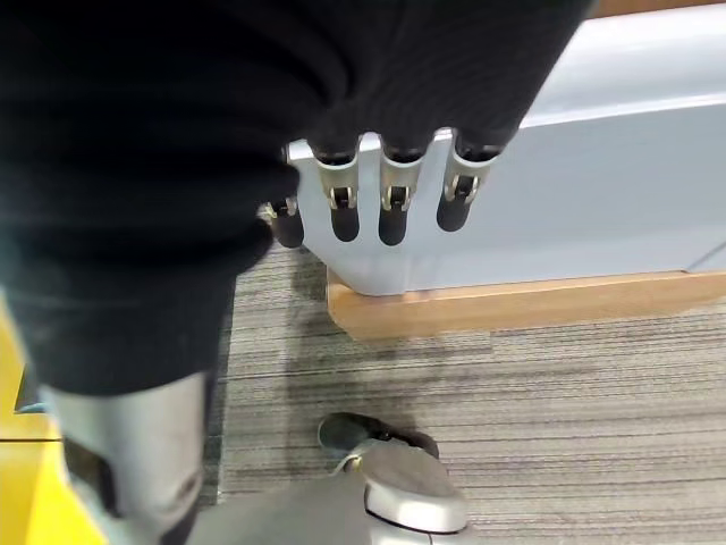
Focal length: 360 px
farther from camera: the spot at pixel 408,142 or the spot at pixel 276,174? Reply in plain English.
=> The spot at pixel 408,142 is more distant.
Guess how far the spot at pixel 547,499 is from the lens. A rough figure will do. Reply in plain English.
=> 514 mm, roughly.
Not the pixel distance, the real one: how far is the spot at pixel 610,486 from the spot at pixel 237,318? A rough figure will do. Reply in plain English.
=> I get 639 mm.
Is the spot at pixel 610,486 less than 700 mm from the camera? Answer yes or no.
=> Yes
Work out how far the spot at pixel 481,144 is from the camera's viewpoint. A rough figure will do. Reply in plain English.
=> About 105 mm.
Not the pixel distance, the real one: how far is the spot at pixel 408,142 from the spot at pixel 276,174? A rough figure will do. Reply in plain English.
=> The distance is about 49 mm.
